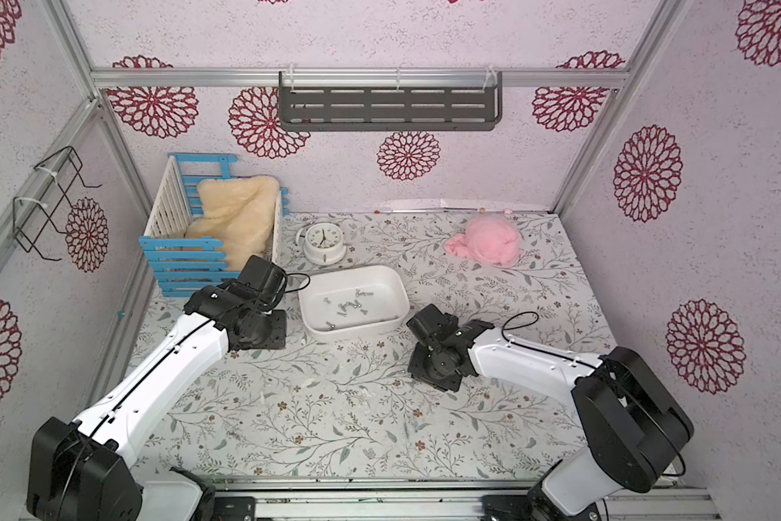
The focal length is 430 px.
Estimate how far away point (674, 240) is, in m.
0.863
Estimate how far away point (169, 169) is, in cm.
103.6
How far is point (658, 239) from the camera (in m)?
0.903
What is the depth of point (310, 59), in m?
0.942
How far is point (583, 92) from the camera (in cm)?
100.6
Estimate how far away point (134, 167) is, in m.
1.131
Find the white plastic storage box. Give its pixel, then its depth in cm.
(335, 304), 104.2 cm
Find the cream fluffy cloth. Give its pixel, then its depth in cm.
(240, 212), 111.1 cm
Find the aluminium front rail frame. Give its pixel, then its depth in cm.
(398, 519), 76.7 cm
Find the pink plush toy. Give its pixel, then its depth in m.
(491, 238), 1.073 m
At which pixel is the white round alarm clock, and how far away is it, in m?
(321, 242), 1.115 m
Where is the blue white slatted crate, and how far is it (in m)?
(178, 261), 1.104 m
